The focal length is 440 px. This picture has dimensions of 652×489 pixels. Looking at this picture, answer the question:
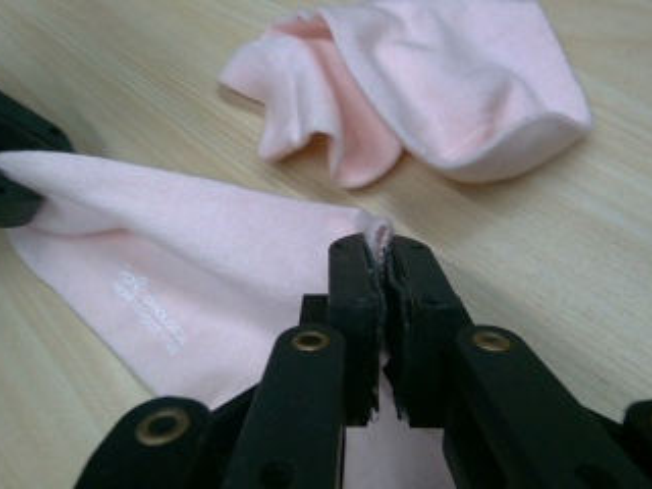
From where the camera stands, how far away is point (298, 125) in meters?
0.145

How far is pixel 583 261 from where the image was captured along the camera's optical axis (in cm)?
12.6

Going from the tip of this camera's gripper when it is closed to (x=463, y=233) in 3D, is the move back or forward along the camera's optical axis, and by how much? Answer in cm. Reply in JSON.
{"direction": "forward", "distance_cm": 2.5}

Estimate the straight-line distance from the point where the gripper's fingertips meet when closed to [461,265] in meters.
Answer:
0.037

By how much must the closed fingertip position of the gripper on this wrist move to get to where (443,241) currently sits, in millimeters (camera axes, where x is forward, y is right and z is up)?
(26, 25, 7)

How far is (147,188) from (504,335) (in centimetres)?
9.2

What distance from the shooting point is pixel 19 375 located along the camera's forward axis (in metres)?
0.157

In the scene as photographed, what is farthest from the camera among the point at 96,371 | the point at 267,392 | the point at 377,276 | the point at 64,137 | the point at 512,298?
the point at 64,137

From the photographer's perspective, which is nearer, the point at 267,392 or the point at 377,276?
the point at 267,392

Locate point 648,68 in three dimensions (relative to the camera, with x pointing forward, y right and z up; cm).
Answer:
(14.4, 10.8, 5.9)

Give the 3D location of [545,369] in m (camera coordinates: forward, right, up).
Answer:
(0.062, 0.031, -0.018)

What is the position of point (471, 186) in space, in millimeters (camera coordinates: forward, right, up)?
(143, 48, 19)

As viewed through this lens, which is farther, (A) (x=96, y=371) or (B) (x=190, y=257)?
(A) (x=96, y=371)

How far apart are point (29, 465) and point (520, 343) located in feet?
0.513

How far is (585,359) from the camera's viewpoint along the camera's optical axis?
11.6cm

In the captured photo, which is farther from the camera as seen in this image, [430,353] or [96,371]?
[96,371]

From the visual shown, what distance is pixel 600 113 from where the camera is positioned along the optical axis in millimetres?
142

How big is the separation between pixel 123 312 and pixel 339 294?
10.4 cm

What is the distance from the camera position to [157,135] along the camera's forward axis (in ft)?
0.608

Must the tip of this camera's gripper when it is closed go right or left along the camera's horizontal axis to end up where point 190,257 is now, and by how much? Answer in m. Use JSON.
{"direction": "left", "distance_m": 0.044}

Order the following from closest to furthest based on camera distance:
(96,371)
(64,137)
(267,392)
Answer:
(267,392), (96,371), (64,137)

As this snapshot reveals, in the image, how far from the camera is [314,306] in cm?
8.5

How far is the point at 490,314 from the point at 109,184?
0.368ft

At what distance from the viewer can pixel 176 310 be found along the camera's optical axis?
0.462 ft

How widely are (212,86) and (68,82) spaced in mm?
80

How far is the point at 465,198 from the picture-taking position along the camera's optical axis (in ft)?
0.465
